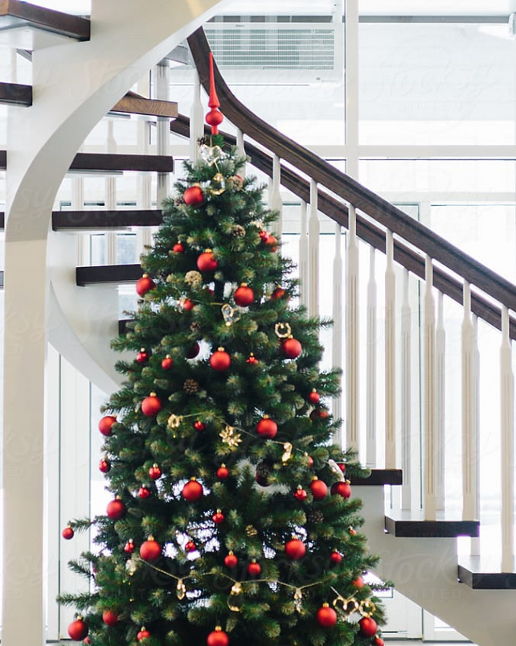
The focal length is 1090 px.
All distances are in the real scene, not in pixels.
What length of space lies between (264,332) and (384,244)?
91 centimetres

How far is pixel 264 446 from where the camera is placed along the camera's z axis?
9.83 ft

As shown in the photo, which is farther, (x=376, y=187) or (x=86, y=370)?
(x=376, y=187)

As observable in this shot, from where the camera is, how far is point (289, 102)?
465 centimetres

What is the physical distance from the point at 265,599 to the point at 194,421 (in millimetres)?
517

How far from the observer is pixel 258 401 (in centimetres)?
309

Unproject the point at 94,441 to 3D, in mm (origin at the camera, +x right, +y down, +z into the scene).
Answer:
(-693, 501, 4606)

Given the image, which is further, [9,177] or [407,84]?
[407,84]

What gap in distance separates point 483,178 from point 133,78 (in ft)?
6.44

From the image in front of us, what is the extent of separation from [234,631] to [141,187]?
1.67m

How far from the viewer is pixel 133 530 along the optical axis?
119 inches

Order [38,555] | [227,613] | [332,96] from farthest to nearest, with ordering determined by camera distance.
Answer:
[332,96] → [38,555] → [227,613]

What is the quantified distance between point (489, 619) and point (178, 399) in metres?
1.44

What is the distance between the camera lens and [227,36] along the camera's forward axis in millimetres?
4715

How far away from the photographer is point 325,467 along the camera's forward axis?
316 centimetres

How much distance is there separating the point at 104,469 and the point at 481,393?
218 centimetres

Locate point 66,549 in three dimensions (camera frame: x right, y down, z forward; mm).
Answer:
(-805, 951, 4549)

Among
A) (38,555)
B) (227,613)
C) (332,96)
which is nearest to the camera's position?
(227,613)

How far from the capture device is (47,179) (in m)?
3.38

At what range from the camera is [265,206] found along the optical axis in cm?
338

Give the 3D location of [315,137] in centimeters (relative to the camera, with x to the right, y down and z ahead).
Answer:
(24, -78, 462)

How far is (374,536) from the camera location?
12.2 ft
